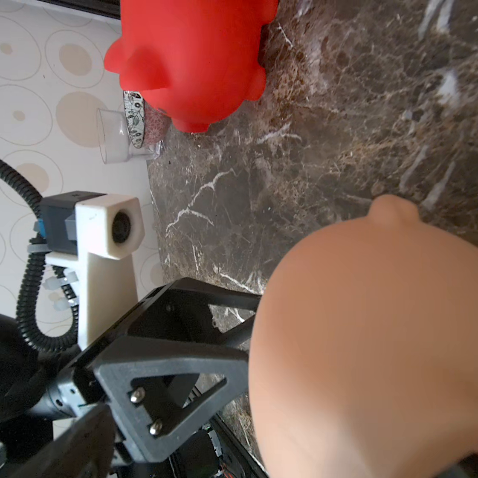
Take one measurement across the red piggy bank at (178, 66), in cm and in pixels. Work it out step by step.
Actual size ≈ 12.3 cm
Endpoints: (105, 66), (261, 66)
Size in the image = 261 − 105 = 156 px
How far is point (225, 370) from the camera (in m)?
0.147
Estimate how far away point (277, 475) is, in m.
0.092
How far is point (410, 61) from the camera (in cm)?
14.4
